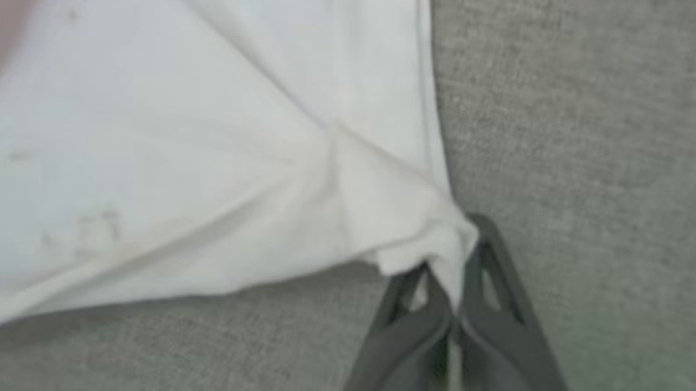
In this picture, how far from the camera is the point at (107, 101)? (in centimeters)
15.4 cm

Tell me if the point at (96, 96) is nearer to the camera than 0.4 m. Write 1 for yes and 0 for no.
1

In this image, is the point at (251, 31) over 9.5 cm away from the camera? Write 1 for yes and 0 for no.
1

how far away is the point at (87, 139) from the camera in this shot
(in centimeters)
15.3 cm

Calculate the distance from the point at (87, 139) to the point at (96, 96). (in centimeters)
1.1 cm

